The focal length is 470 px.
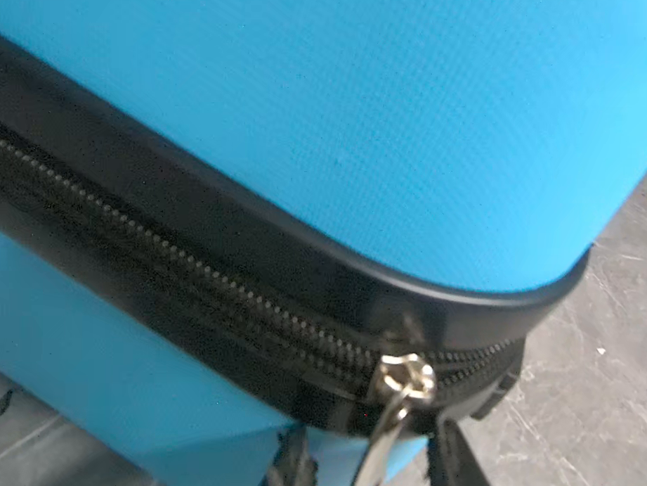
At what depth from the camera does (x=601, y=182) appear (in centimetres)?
6.7

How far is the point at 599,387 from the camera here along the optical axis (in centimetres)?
25.1

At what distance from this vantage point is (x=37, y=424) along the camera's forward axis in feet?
0.584

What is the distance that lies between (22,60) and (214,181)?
37 millimetres

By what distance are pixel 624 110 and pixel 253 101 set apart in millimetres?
54

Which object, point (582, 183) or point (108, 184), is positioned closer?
point (582, 183)

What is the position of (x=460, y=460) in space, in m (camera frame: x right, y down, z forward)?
(0.023, 0.033, 0.080)

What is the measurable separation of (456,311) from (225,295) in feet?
0.130

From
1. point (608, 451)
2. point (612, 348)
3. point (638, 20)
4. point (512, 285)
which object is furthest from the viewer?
point (612, 348)

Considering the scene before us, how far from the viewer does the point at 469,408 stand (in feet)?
0.309

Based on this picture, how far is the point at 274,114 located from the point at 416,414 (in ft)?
0.173

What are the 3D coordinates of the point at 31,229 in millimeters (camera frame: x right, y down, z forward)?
(-54, -3, 96)

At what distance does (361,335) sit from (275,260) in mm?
19

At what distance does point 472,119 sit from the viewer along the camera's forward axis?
60mm

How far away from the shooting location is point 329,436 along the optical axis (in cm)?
9.4

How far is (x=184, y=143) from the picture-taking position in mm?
78

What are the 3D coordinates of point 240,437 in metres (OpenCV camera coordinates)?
(-0.018, 0.041, 0.119)

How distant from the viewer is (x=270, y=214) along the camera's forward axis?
0.077 meters

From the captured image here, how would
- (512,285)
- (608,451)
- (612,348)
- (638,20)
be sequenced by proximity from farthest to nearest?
(612,348), (608,451), (512,285), (638,20)

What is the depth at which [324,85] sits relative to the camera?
2.53 inches

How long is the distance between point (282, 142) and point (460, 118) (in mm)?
27

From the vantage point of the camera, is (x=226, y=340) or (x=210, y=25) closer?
(x=210, y=25)

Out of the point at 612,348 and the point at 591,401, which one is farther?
the point at 612,348
